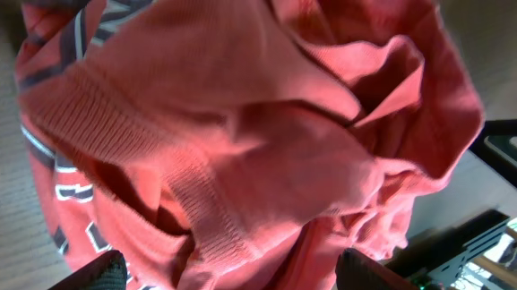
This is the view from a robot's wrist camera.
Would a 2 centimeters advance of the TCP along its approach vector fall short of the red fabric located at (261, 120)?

Yes.

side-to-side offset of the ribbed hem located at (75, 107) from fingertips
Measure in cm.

Left 4.1 centimeters.

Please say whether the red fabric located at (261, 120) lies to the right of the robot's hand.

Yes.

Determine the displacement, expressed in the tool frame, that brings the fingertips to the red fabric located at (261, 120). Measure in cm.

Right 1.1 centimeters / up 3.9 centimeters / forward 3.0 centimeters.

